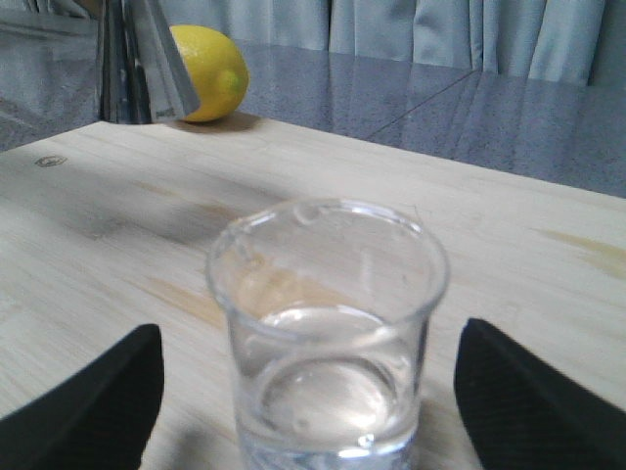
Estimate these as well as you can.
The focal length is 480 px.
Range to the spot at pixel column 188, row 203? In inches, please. About 9.6 in.
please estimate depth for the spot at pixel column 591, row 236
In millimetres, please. The spot at pixel column 591, row 236 sits about 217 mm away.
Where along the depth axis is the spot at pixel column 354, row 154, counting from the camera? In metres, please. About 0.300 m.
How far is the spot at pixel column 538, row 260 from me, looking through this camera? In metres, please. The depth is 0.201 m.
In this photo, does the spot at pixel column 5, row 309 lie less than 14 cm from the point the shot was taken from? Nope.
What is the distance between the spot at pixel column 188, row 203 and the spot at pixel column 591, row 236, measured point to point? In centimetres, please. About 19.1 cm.
